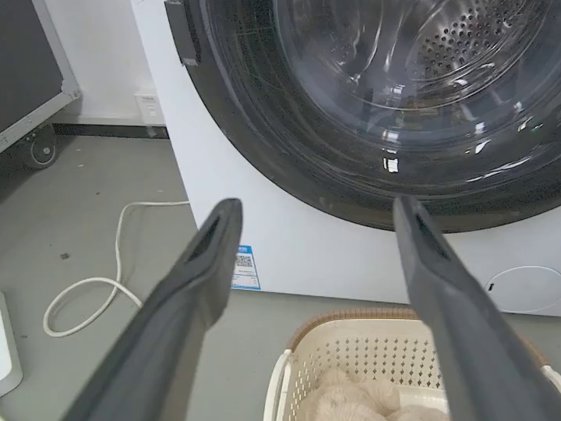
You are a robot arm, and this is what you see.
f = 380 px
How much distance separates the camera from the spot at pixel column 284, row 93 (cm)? Roughly 41.5 centimeters from the viewpoint.
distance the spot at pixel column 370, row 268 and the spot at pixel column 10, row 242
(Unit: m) My estimate is 0.824 meters.
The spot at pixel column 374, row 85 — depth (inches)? It's about 17.1 inches away.
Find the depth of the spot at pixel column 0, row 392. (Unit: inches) Roughly 25.0 inches from the viewpoint.
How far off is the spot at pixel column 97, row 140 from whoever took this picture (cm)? It's about 127.0 centimeters away.
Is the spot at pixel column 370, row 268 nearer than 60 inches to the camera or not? yes
